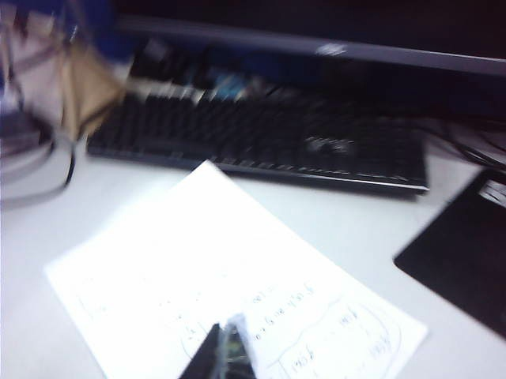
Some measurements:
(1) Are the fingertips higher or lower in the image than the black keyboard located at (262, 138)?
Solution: lower
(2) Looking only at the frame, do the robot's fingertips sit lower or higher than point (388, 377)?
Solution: higher
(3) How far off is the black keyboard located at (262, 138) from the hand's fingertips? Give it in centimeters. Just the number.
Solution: 36.0
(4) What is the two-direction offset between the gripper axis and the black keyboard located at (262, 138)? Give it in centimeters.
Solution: right: 0.7, down: 9.7
